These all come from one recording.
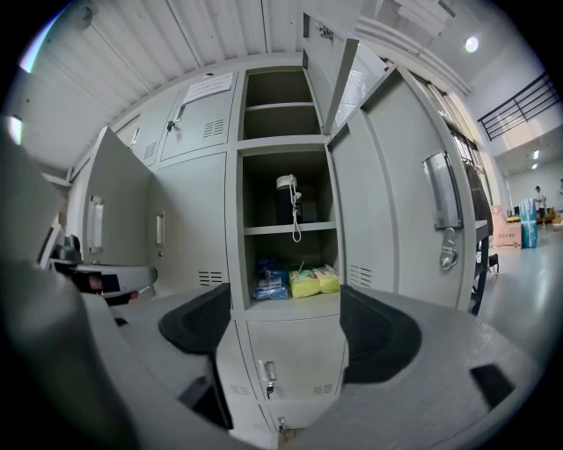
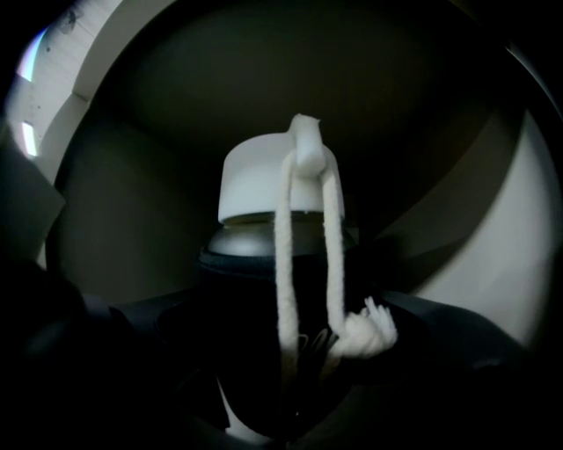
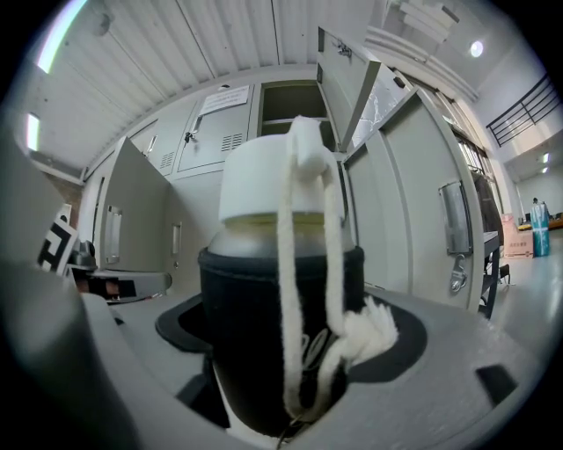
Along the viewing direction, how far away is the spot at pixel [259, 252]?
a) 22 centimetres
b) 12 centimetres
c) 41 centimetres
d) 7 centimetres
d)
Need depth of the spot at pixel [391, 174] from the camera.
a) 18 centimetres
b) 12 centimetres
a)
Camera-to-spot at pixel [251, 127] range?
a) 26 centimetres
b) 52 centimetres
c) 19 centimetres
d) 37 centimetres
d)
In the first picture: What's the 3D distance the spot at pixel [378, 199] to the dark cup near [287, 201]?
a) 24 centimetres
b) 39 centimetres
a)
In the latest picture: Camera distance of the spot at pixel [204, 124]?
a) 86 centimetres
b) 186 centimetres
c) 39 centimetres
c)
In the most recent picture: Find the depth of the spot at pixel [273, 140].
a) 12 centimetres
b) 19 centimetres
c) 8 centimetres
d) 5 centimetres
c)
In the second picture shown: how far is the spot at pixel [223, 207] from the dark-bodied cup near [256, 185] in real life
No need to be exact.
3 centimetres.
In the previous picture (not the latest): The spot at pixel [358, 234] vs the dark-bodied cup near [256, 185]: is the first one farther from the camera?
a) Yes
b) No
a)
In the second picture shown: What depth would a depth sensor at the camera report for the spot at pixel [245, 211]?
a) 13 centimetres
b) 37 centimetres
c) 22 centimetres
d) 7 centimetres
d)
